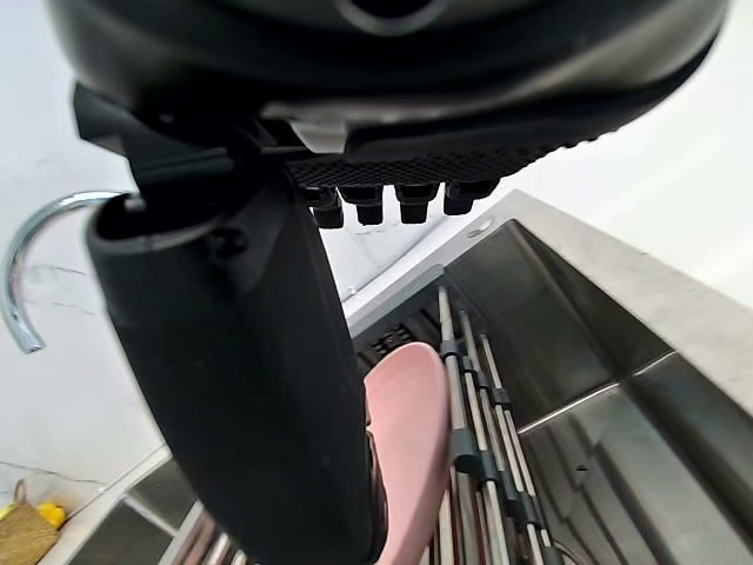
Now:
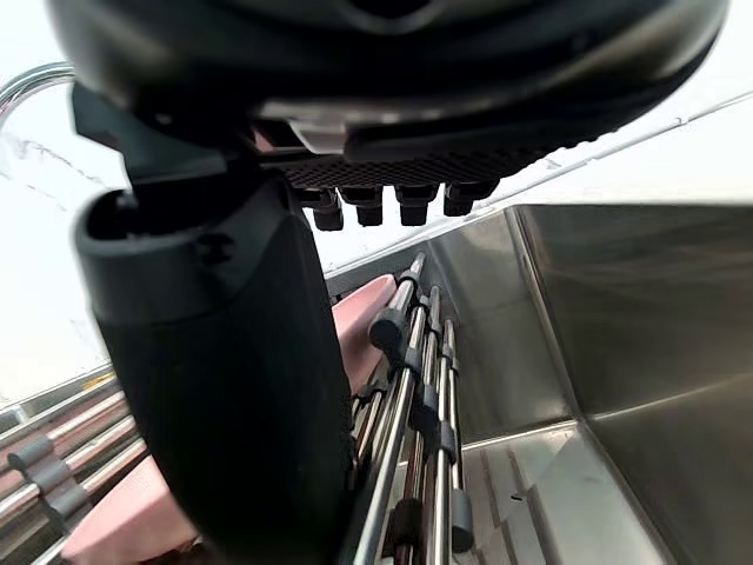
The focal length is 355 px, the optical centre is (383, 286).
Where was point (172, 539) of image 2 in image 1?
out of view
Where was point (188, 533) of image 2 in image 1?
out of view
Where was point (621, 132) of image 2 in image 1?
hidden
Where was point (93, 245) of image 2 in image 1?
on the gripper
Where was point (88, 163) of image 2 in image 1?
hidden
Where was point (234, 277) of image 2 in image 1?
on the gripper
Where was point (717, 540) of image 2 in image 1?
out of view
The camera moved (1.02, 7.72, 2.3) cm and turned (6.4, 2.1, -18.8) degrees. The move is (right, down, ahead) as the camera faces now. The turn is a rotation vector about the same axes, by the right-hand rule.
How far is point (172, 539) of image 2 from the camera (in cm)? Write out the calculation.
In image 1: out of view, so can't triangulate
Estimated depth ≈ 11.4 cm
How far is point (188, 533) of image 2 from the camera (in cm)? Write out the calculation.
In image 1: out of view, so can't triangulate
Estimated depth ≈ 11.0 cm
